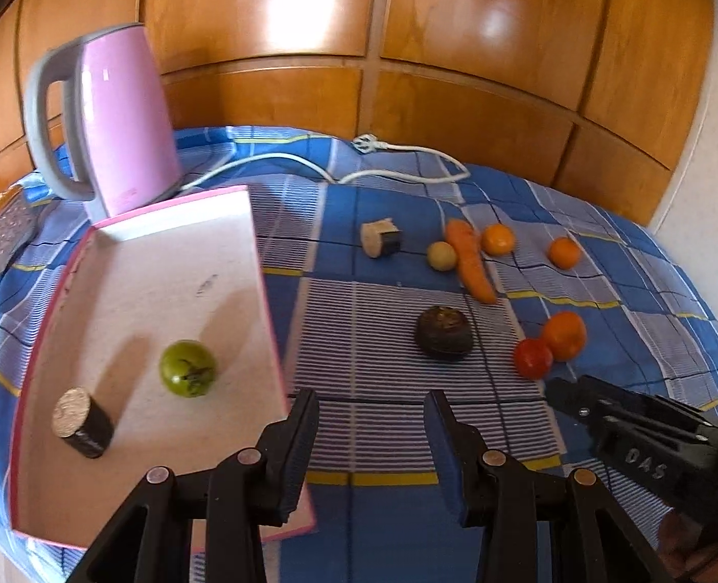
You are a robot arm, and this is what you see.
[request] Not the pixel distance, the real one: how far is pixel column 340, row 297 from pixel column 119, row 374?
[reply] roughly 17.3 cm
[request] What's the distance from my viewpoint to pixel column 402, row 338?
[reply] The camera is 21.5 cm from pixel column 402, row 338.
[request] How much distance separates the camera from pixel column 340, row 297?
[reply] Estimated at 23.7 cm.
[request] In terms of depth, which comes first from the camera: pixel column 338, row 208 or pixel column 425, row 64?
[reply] Pixel column 338, row 208 is closest.
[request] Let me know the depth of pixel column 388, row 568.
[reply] Somewhere near 10.5 cm.
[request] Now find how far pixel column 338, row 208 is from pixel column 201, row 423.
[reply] It comes to 24.5 cm.
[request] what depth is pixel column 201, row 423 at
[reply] Close to 14.7 cm.
